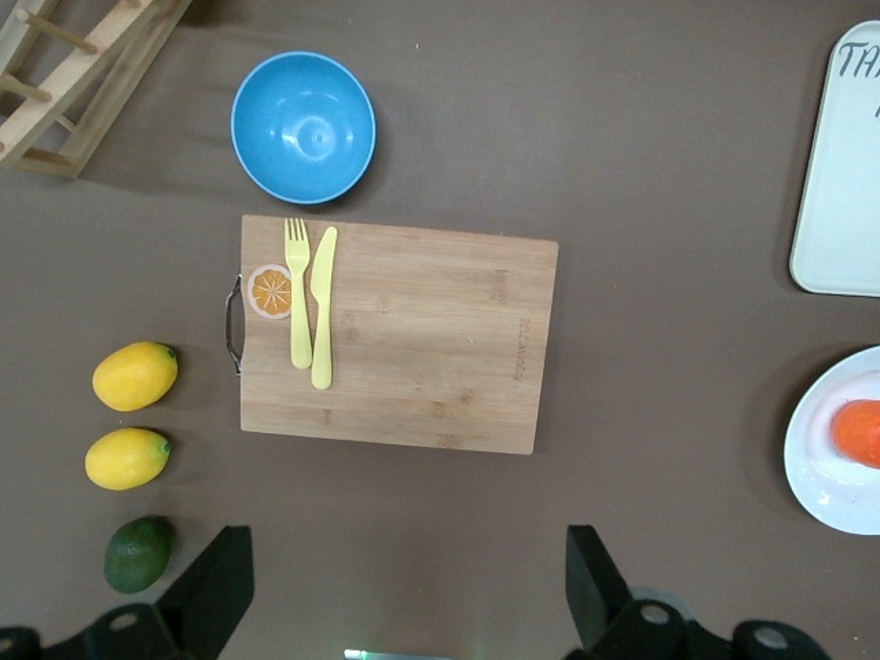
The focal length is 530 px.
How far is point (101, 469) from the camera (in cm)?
55.5
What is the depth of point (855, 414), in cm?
57.2
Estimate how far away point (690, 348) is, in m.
0.59
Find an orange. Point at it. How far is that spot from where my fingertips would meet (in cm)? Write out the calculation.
Where the fingertips would meet: at (410, 537), depth ~ 16.4 cm
Orange: at (860, 431), depth ~ 56.1 cm
Forward = object depth - fingertip depth = 56.1 - 16.4 = 39.7 cm
Right of the fingertips ~ 45.2 cm
Down from the fingertips ~ 3.9 cm
Total distance = sqrt(forward**2 + right**2 + down**2) = sqrt(39.7**2 + 45.2**2 + 3.9**2) = 60.3 cm
